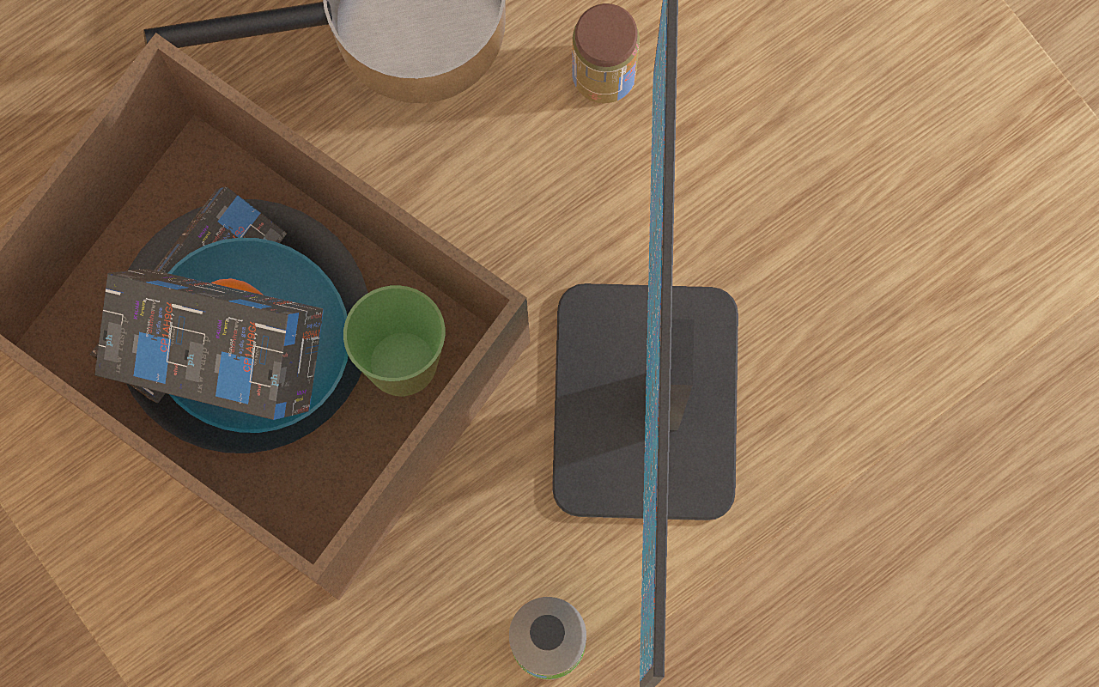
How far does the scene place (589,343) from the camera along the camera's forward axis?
2.334 meters

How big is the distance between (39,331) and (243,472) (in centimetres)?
23.7

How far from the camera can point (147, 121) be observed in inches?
89.31

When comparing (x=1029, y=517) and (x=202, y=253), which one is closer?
(x=202, y=253)

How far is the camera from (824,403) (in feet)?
7.653

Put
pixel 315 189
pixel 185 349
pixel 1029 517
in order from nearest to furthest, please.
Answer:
pixel 185 349, pixel 315 189, pixel 1029 517

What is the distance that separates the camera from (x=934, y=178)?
236.9 cm

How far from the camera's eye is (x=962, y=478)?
3.005 meters

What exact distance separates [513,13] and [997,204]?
49.7cm

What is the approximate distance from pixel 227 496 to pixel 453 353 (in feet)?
0.820

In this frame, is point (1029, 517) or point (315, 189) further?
point (1029, 517)

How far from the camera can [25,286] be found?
2.258 metres

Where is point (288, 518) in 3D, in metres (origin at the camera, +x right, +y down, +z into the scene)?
(-0.243, 0.162, 2.314)

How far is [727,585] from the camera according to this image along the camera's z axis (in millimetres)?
2985

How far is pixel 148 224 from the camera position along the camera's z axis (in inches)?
93.03

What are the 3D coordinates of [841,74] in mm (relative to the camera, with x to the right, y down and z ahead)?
(280, -258, 2388)

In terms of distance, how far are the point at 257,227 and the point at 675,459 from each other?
17.36 inches
